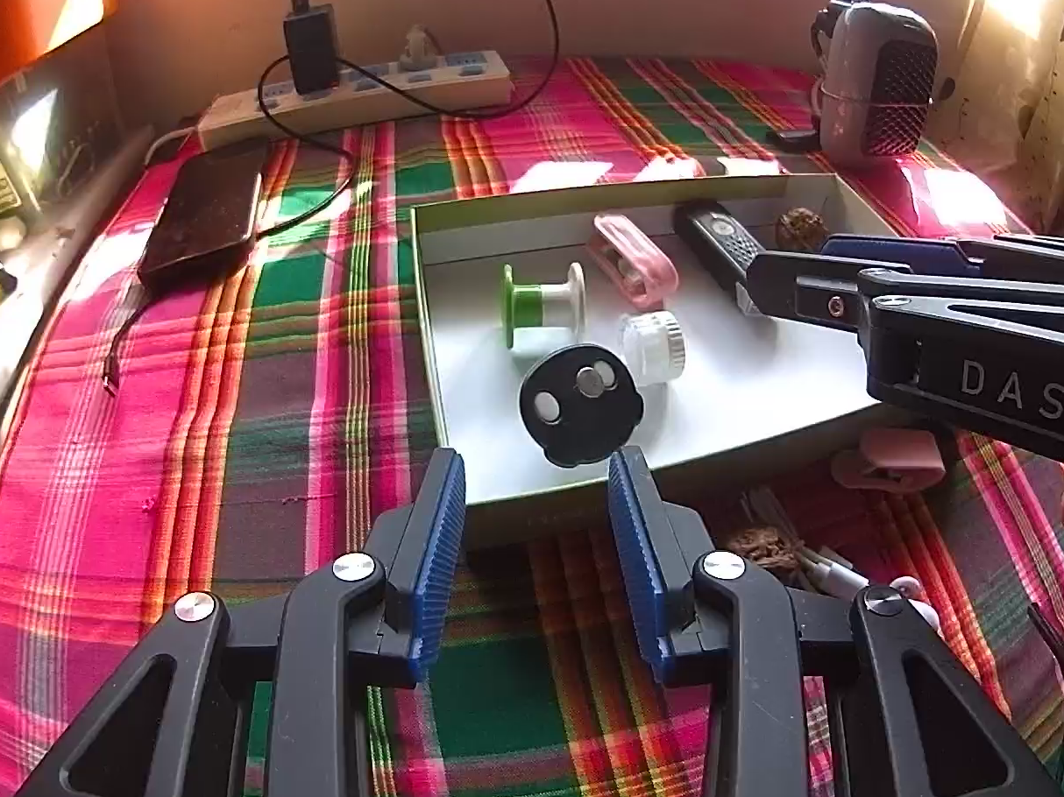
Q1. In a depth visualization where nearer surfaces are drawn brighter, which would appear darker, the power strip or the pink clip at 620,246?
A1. the power strip

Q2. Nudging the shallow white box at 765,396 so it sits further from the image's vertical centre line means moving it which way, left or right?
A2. right

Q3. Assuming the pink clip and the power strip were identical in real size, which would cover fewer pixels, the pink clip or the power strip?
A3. the power strip

